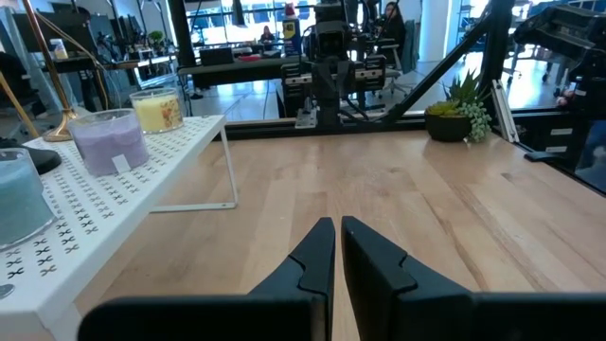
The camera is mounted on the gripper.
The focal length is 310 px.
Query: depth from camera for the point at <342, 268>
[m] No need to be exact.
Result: 0.33 m
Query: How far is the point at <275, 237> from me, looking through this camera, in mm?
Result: 384 mm
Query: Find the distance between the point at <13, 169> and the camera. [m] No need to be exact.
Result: 0.16 m
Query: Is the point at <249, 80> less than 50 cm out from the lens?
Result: no
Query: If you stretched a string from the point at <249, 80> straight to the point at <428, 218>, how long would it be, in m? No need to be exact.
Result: 0.84 m
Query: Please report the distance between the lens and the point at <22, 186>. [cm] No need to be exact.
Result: 16 cm
